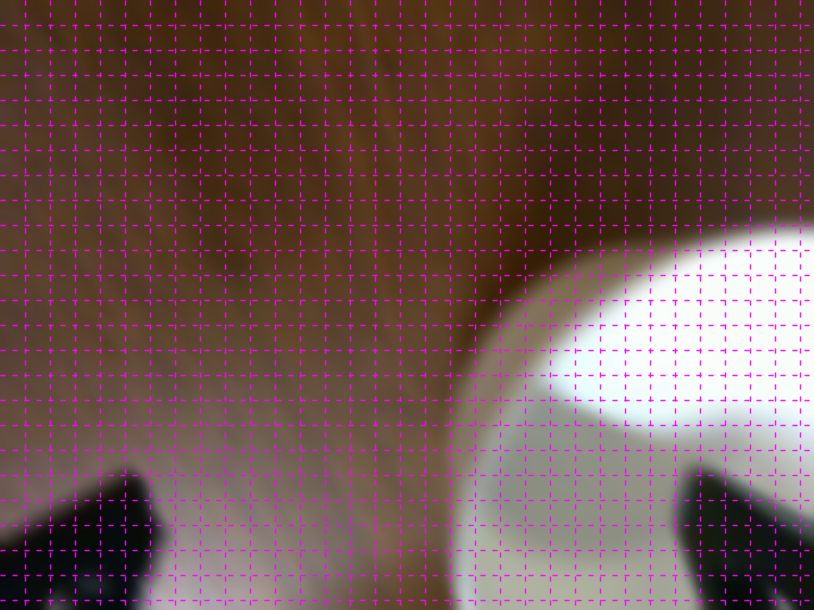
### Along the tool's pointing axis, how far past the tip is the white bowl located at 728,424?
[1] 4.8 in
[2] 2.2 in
2

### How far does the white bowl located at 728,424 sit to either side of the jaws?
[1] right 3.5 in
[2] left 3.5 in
1

